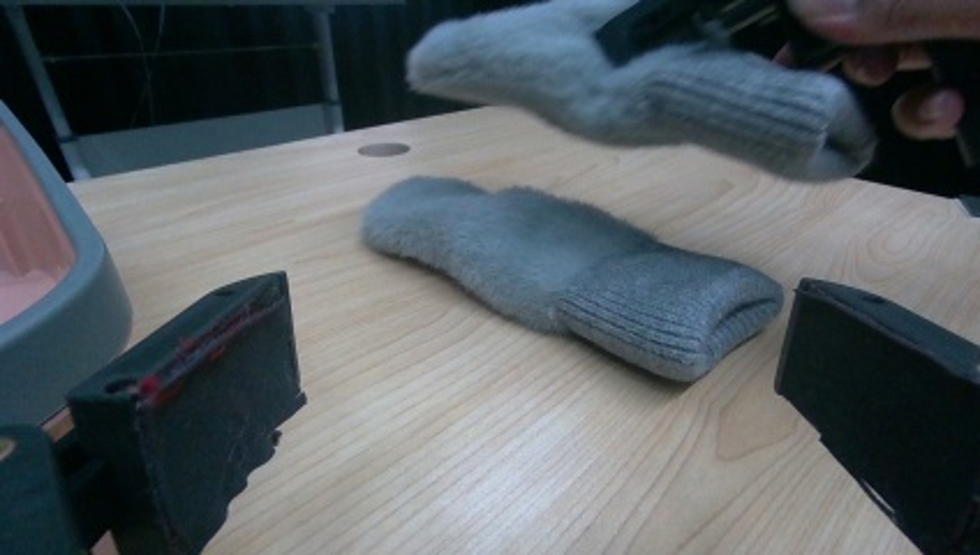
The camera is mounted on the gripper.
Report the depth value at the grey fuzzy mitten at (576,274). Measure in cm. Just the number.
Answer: 22.4
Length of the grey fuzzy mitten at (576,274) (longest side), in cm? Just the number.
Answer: 21.3
